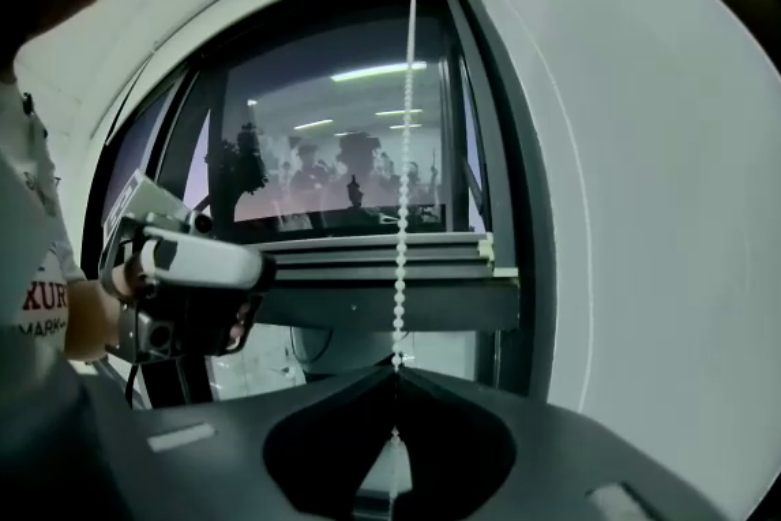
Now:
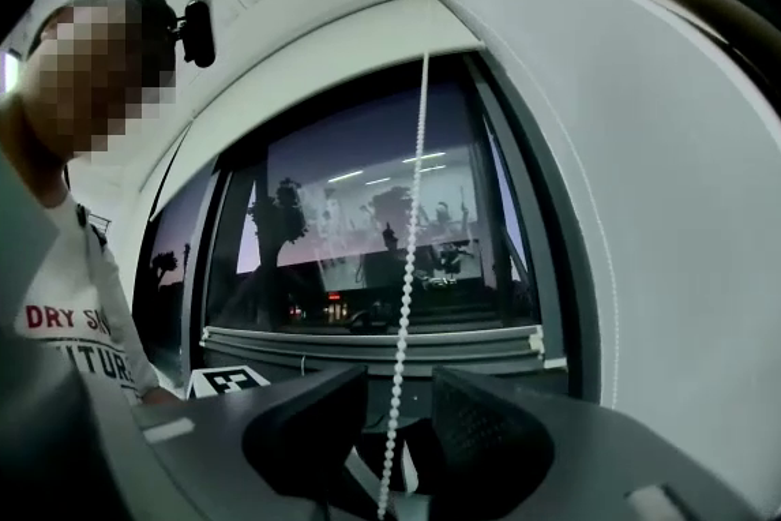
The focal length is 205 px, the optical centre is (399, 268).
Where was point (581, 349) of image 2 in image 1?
[535, 255]
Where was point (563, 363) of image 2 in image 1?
[514, 275]
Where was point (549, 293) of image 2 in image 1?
[502, 198]
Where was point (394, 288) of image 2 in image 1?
moved
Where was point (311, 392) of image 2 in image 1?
on the gripper
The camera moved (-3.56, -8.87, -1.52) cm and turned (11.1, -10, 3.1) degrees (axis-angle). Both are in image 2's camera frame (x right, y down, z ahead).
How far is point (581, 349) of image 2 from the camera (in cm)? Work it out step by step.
Match in image 1: (535, 255)
Lens distortion: too large to triangulate
Depth by eye ≈ 19.9 cm
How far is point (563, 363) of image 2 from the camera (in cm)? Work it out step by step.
Match in image 1: (514, 275)
Lens distortion: too large to triangulate
Depth by eye ≈ 22.2 cm
